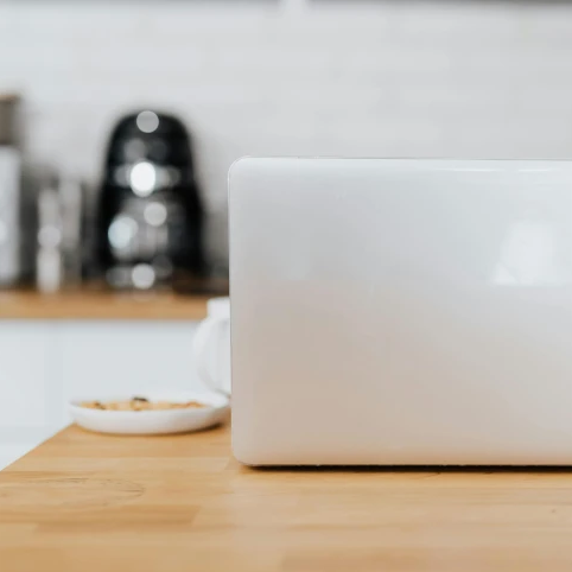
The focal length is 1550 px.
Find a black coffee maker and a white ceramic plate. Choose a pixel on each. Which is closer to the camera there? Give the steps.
Black coffee maker: at (150, 205), depth ≈ 252.1 cm
White ceramic plate: at (152, 417), depth ≈ 119.7 cm
Compare the depths: 119.7 < 252.1
Closer: white ceramic plate
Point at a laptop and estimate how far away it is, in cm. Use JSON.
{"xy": [453, 311], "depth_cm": 107.5}
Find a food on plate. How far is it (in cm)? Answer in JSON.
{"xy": [140, 405], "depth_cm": 126.3}
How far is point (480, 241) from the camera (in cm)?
107.4
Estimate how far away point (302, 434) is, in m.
1.080
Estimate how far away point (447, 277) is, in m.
1.074
